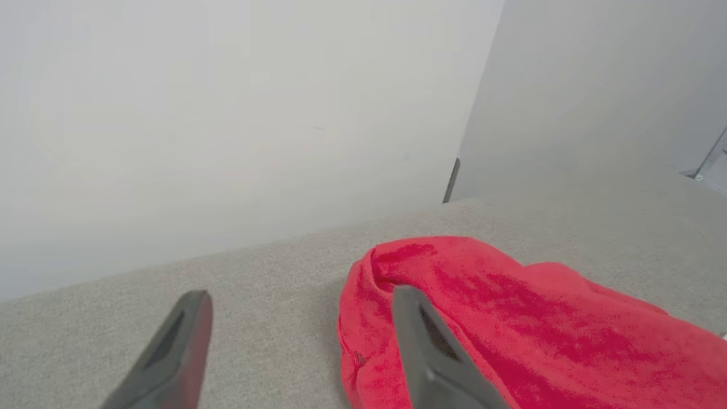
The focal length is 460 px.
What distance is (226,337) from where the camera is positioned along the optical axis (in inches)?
12.35

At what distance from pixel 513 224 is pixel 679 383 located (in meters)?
0.224

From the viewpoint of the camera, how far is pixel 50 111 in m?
0.427

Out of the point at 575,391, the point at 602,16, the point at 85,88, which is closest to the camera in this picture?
the point at 575,391

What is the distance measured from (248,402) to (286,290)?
4.36 inches

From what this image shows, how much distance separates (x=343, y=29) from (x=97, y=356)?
0.432 metres

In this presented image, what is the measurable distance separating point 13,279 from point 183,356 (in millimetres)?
566

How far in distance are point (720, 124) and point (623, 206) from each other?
989mm

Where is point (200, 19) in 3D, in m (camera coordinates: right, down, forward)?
(-0.162, -0.185, 0.460)

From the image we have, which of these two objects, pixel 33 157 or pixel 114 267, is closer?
pixel 33 157

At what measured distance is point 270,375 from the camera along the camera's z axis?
0.950ft

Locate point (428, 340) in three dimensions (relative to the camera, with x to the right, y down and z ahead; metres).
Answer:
(0.012, 0.026, 0.085)

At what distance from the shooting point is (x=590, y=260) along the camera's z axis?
44.8 cm

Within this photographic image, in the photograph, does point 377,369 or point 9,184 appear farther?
point 9,184

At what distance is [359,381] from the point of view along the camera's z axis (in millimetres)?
269

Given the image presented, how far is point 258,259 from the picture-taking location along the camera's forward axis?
1.320 ft

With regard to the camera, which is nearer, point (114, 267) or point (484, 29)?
point (114, 267)

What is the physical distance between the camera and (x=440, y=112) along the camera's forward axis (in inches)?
27.45

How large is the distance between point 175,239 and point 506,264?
0.434 meters

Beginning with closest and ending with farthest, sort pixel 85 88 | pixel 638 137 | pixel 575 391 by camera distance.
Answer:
pixel 575 391 → pixel 85 88 → pixel 638 137

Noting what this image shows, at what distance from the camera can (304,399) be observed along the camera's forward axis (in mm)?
278

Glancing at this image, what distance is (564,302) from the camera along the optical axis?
11.50 inches

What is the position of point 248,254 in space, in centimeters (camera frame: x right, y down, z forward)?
(-10.6, 4.6, 41.0)
